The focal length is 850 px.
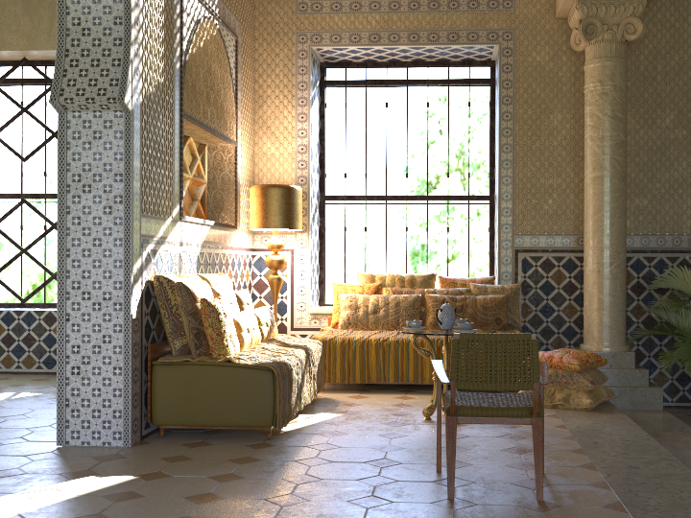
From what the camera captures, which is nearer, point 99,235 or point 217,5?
point 99,235

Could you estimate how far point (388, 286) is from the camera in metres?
12.4

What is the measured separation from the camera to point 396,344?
1130 centimetres

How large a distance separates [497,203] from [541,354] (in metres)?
3.08

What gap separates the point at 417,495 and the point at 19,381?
8.18m

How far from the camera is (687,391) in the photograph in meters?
12.1

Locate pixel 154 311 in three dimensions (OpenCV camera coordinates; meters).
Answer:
(-1.91, 0.53, 8.63)

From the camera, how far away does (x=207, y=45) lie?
1044cm

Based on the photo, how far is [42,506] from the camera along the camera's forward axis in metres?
6.05

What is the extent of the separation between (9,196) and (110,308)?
23.1 ft

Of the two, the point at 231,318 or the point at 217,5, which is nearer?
the point at 231,318

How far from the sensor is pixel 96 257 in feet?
26.2

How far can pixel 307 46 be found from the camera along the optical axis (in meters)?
12.8

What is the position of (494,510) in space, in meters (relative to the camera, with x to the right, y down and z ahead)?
(1.03, 1.74, 5.81)

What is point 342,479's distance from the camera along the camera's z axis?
6.71 meters

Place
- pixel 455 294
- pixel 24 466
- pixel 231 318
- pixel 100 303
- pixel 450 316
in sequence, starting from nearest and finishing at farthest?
1. pixel 24 466
2. pixel 100 303
3. pixel 231 318
4. pixel 450 316
5. pixel 455 294

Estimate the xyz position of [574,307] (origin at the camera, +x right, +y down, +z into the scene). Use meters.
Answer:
(3.37, 0.71, 12.33)

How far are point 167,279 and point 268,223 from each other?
3.32m

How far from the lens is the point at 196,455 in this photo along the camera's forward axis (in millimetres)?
7626

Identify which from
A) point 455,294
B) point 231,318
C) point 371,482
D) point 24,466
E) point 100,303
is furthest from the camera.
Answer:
point 455,294

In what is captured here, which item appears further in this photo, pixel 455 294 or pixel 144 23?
pixel 455 294

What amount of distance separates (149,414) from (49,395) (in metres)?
3.42

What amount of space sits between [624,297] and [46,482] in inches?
309
